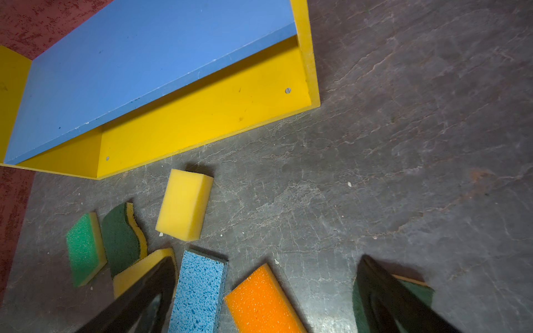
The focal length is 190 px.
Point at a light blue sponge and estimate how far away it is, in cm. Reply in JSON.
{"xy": [204, 269], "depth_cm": 27.9}
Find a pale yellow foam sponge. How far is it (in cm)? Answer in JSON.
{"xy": [180, 221], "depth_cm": 29.4}
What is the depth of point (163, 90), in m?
0.209
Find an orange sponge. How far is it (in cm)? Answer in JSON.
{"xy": [261, 310], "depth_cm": 23.2}
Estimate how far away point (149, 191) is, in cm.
37.2
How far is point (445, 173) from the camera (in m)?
0.215
